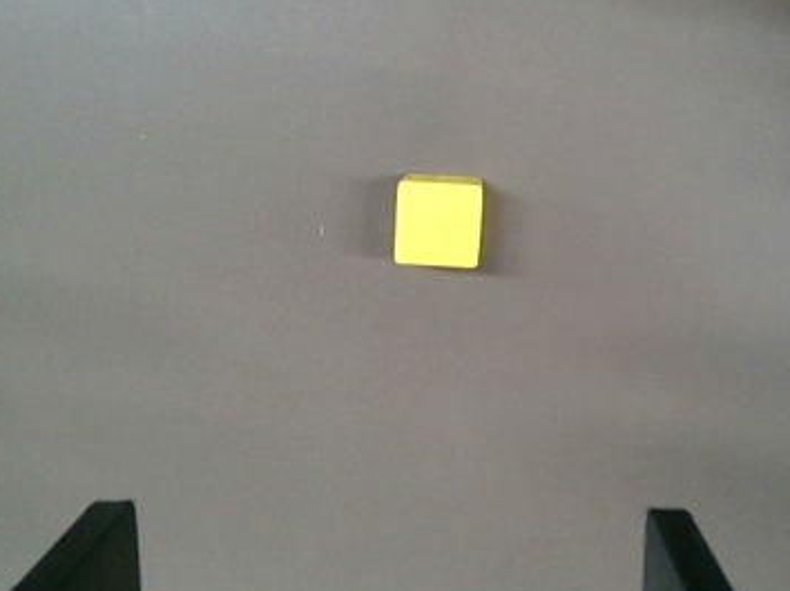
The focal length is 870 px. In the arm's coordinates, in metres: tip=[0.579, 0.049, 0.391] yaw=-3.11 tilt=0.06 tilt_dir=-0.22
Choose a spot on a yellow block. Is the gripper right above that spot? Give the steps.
Yellow block: pixel (438, 224)
Spot straight below the gripper: (465, 257)
Error right in the image ≈ -0.015 m
Error up in the image ≈ 0.019 m
Image right, in the arm's axes = (cos(yaw), sin(yaw)) = (cos(-3.11), sin(-3.11)) = (-1.000, -0.032)
Image up, in the arm's axes = (-sin(yaw), cos(yaw)) = (0.032, -1.000)
Move = error right × image right + error up × image up = -0.015 × (-1.000, -0.032) + 0.019 × (0.032, -1.000) = (0.016, -0.019) m
New position = tip + move = (0.579, 0.049) + (0.016, -0.019) = (0.595, 0.030) m
Distance to move = √(0.016² + (-0.019)²) = 0.025 m
Lined up (within 0.02 m)? 0.025 ≥ 0.02, so no
